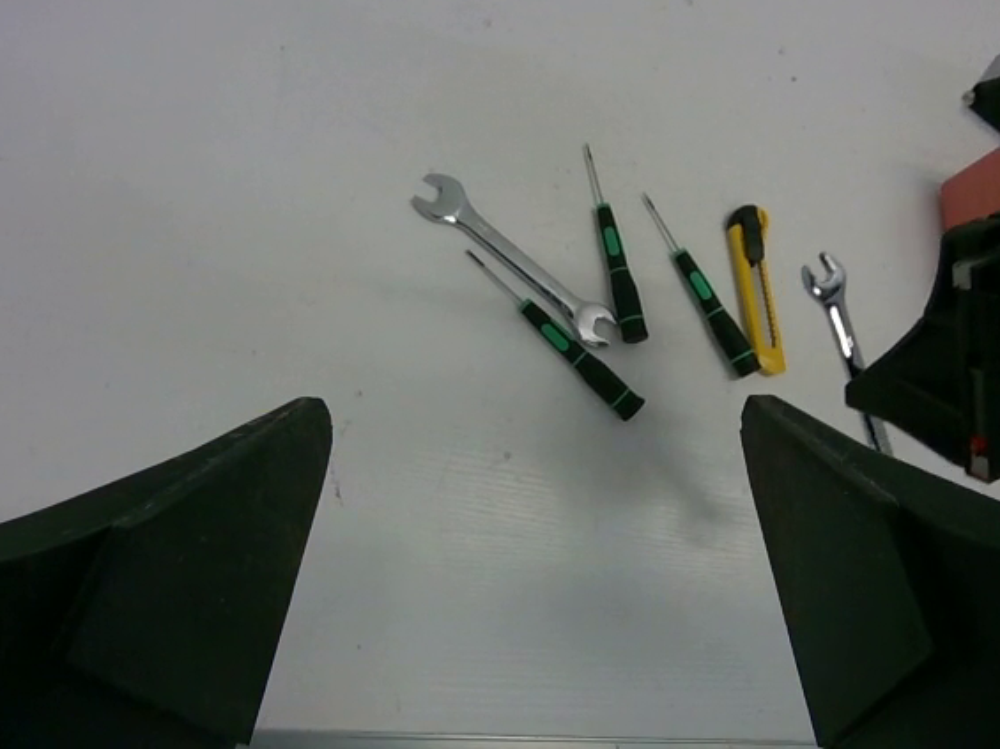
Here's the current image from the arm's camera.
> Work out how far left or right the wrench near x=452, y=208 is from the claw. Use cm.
Left by 6.2 cm
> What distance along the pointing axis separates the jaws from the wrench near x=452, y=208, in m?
~0.256 m
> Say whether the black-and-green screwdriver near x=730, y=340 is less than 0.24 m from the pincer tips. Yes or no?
No
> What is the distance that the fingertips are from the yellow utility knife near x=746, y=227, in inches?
~15.0 in
